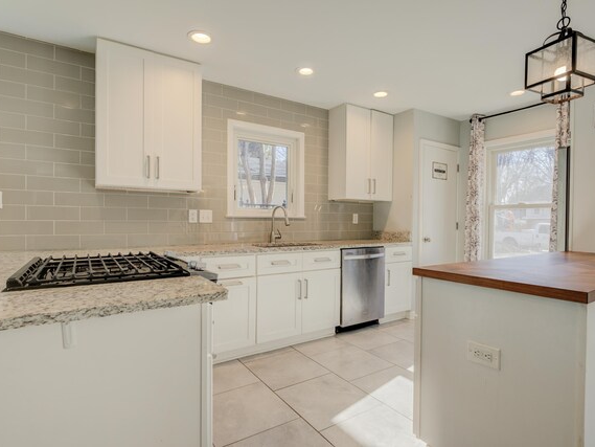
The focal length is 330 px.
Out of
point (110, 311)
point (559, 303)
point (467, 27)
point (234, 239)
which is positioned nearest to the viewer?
point (110, 311)

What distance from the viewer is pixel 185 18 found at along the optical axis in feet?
7.27

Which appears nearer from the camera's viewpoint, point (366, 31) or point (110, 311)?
point (110, 311)

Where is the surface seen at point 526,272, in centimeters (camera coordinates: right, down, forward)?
(105, 23, 150)

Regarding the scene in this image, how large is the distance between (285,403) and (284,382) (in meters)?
0.28

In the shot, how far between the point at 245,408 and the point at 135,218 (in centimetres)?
177

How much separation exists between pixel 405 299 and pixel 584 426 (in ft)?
9.21

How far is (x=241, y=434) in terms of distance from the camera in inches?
71.7

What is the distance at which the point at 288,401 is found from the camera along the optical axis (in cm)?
215

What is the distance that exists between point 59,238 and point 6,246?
0.30 m

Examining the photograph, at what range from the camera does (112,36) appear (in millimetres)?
2428

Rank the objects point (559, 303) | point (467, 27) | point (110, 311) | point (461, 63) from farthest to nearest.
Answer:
point (461, 63), point (467, 27), point (559, 303), point (110, 311)

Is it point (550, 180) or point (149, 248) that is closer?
point (149, 248)

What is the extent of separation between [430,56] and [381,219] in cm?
211

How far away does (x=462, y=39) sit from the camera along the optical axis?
2410mm

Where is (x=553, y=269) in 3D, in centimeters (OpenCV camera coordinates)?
(125, 23, 160)

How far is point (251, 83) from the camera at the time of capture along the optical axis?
324cm

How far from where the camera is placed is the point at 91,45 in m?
2.55

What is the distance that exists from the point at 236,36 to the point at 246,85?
861 millimetres

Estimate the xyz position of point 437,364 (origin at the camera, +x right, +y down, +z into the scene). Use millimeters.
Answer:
(663, 666, 1552)

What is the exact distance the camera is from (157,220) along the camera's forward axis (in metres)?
2.95

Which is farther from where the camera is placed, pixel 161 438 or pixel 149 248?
pixel 149 248

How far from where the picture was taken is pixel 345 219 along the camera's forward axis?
4.21 meters
